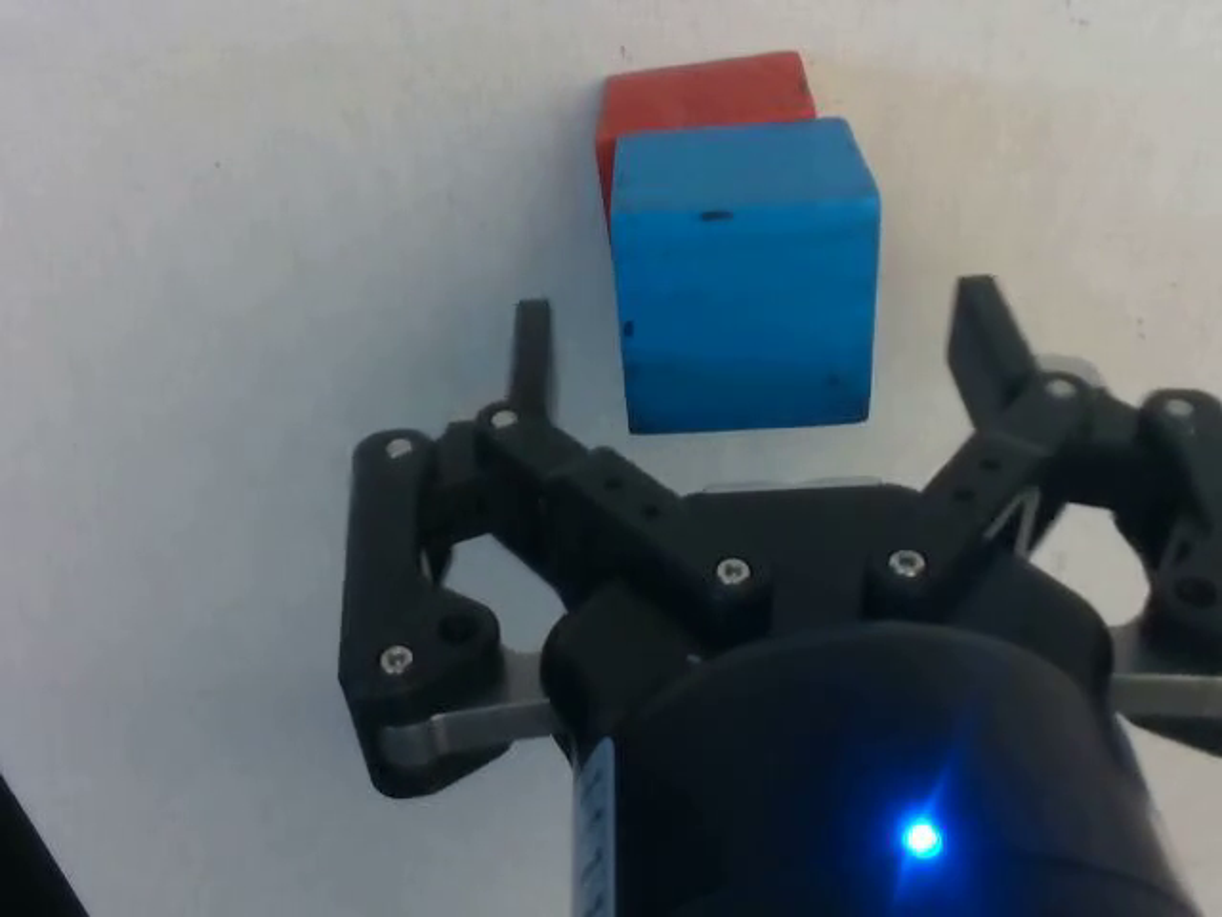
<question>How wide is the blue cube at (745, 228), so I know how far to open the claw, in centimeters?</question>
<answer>The blue cube at (745, 228) is approximately 4.8 centimeters in width.</answer>
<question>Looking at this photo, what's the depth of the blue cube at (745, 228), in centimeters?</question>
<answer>The blue cube at (745, 228) sits 21.4 centimeters from the camera.</answer>
